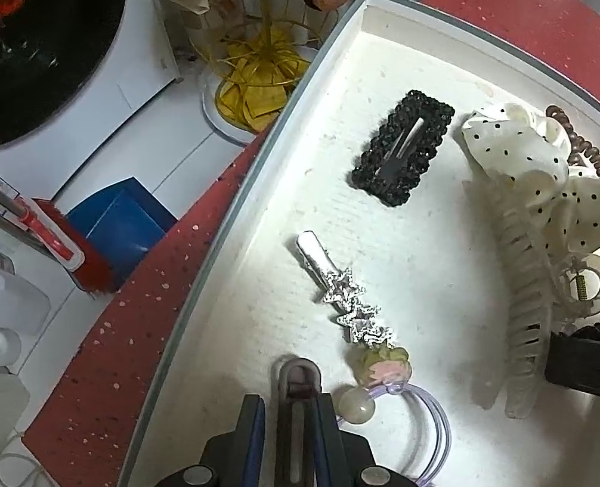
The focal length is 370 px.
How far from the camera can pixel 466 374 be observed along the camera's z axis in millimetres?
139

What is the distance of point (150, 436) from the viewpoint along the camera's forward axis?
0.360 feet

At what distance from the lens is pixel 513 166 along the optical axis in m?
0.14

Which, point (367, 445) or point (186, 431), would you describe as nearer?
point (367, 445)

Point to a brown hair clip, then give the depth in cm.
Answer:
(294, 440), 12.0 cm

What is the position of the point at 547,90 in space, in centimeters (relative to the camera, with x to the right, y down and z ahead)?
(16.3, -11.1, 19.2)

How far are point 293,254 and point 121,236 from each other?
2.341 feet

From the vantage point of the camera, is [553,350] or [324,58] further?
[324,58]

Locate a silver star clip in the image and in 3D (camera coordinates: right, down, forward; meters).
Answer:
(345, 296), at (0.018, 0.021, 0.148)

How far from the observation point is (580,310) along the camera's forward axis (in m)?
0.12

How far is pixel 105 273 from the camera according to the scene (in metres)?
0.60

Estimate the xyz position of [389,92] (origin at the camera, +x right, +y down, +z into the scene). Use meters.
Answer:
(0.050, -0.088, 0.196)

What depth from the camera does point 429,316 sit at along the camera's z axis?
14.7cm

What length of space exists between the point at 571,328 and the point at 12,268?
1039mm

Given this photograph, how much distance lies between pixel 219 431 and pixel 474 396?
108mm

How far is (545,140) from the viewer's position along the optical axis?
141mm

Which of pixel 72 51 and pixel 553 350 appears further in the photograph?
pixel 72 51

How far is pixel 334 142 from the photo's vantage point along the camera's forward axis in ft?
0.59

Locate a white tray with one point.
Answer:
(226, 238)

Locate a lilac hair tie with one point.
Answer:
(428, 422)

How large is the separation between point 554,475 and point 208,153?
34.44 inches
